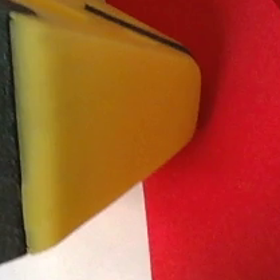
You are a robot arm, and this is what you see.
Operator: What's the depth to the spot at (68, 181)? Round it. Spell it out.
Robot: Eight centimetres.
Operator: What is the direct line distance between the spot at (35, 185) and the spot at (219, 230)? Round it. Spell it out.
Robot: Four centimetres.
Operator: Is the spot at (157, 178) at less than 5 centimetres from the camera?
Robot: No.
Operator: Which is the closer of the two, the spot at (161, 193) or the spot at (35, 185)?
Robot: The spot at (35, 185).
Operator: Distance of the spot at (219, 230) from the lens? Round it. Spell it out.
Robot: Ten centimetres.
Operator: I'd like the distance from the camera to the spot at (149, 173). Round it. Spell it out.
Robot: Nine centimetres.
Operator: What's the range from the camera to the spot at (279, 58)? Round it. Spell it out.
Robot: Ten centimetres.
